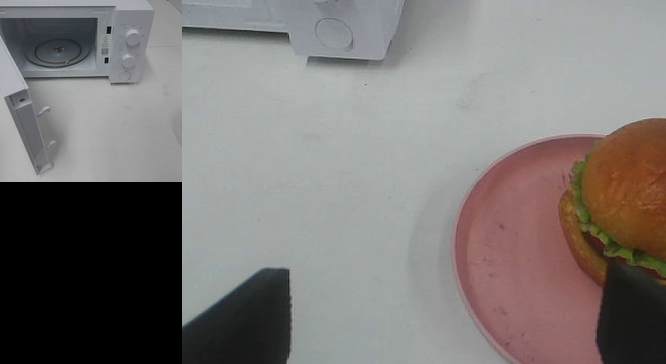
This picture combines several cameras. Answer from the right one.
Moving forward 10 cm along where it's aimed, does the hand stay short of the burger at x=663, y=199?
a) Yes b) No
a
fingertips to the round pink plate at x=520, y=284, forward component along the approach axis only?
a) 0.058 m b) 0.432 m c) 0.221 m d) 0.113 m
c
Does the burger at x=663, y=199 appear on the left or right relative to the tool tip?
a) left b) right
b
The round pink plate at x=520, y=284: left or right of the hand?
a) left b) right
b
